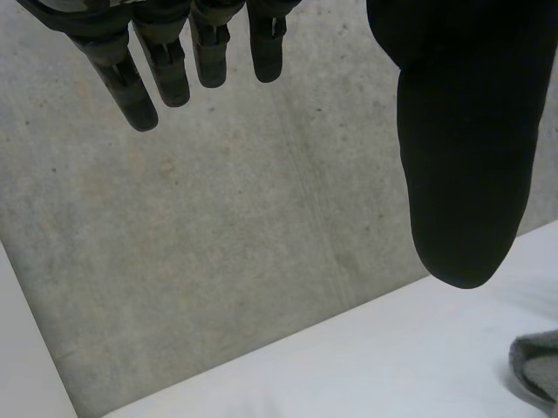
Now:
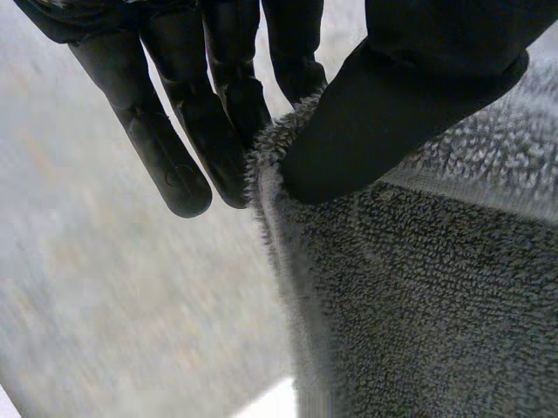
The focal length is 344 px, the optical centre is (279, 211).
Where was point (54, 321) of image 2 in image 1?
[74, 245]
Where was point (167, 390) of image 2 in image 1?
[164, 329]
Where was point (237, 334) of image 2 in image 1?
[237, 293]
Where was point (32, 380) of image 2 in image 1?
[48, 293]
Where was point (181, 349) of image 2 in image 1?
[183, 295]
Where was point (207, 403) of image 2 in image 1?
[198, 349]
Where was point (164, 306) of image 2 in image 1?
[174, 253]
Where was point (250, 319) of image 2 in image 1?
[252, 282]
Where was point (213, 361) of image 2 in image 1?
[210, 313]
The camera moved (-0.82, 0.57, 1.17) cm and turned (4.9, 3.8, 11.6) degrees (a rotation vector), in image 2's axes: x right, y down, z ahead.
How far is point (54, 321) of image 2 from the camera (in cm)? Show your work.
Match in image 1: (74, 245)
Lens distortion: small
Corrected for the turn = (74, 245) rotated by (-4.9, -3.8, -11.6) degrees = (53, 323)
Parallax in y = 323 - 321 = 2 px, too small to triangulate
Depth ~ 58.6 cm
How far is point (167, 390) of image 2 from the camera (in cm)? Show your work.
Match in image 1: (164, 329)
Lens distortion: small
Corrected for the turn = (164, 329) rotated by (-4.9, -3.8, -11.6) degrees = (164, 391)
Parallax in x = 164 - 167 = -3 px, too small to triangulate
Depth ~ 61.9 cm
